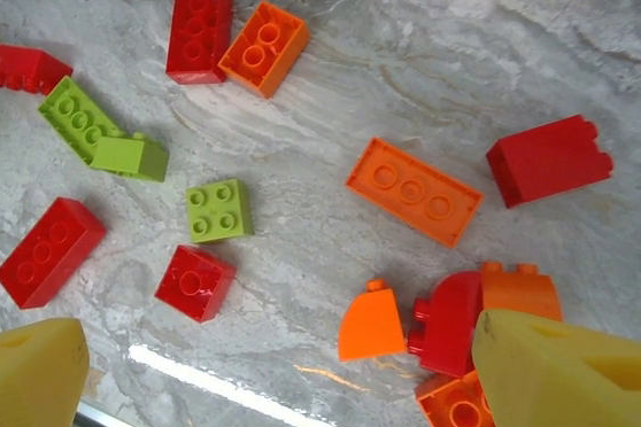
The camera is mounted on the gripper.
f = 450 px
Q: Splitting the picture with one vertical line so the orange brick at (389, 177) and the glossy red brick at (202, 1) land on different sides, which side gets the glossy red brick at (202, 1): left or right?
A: left
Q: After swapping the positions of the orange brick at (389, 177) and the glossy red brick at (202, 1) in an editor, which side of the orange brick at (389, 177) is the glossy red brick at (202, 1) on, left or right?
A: right
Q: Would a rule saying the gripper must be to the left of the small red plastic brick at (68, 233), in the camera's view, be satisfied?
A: no
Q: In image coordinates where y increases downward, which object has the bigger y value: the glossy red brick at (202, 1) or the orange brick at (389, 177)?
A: the orange brick
